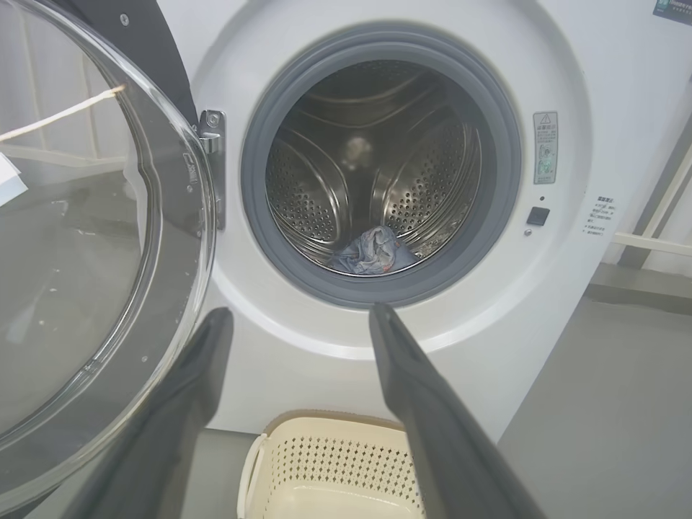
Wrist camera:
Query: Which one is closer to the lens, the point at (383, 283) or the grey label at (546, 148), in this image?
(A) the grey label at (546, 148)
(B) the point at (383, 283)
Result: (A) the grey label at (546, 148)
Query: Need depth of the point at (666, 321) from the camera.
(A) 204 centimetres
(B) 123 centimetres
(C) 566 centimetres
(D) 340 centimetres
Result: (B) 123 centimetres
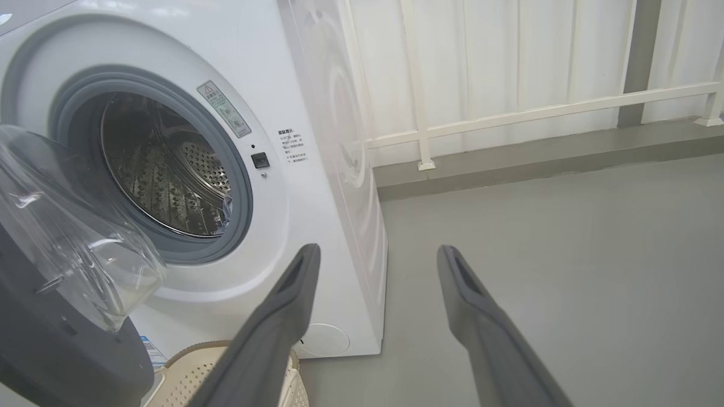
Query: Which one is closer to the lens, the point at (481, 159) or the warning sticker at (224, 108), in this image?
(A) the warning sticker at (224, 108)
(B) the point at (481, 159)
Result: (A) the warning sticker at (224, 108)
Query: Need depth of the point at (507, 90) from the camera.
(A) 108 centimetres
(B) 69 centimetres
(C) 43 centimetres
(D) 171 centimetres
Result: (A) 108 centimetres
